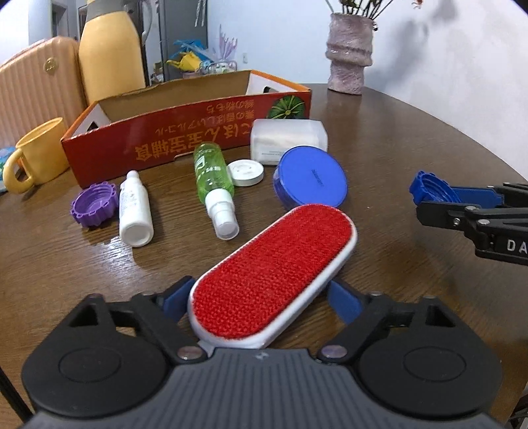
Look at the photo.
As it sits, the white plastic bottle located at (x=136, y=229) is 0.028 metres tall.
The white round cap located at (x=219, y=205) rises 0.026 metres from the table.
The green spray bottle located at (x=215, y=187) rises 0.032 metres from the table.
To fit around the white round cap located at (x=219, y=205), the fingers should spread 0.019 metres.
